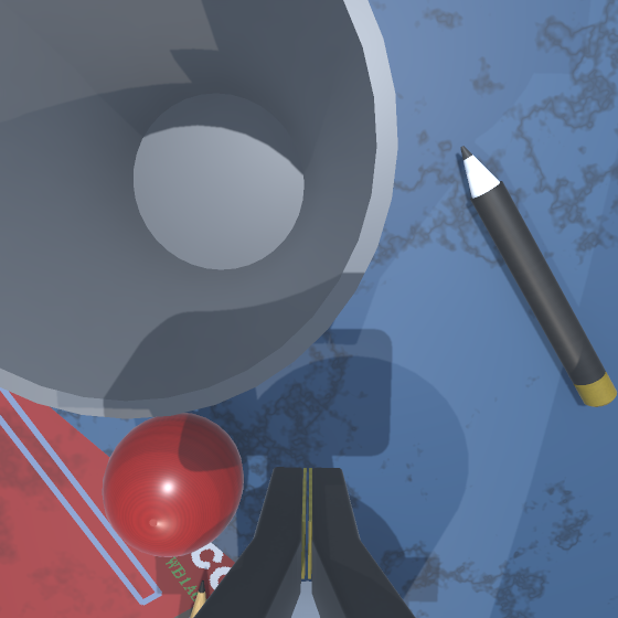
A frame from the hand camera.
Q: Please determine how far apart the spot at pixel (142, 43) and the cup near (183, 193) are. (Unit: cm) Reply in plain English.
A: Straight-line distance, the spot at pixel (142, 43) to the cup near (183, 193): 4.5 centimeters.
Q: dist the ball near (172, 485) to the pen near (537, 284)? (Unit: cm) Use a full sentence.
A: The ball near (172, 485) and the pen near (537, 284) are 11.9 centimeters apart.
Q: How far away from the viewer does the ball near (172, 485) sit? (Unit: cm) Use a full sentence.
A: The photo places the ball near (172, 485) at a depth of 13.0 centimeters.
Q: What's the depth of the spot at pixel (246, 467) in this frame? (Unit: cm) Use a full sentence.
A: From where the picture was taken, the spot at pixel (246, 467) is about 17.0 centimeters away.
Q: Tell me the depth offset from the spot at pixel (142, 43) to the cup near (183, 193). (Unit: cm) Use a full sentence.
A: Compared with the spot at pixel (142, 43), the cup near (183, 193) is farther from the lens by 3.7 centimeters.
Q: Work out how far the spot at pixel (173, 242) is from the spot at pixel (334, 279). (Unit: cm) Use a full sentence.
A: The estimated distance from the spot at pixel (334, 279) to the spot at pixel (173, 242) is 9.1 centimeters.
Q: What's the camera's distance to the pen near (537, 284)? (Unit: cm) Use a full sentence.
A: The distance between the camera and the pen near (537, 284) comes out to 14.7 centimeters.
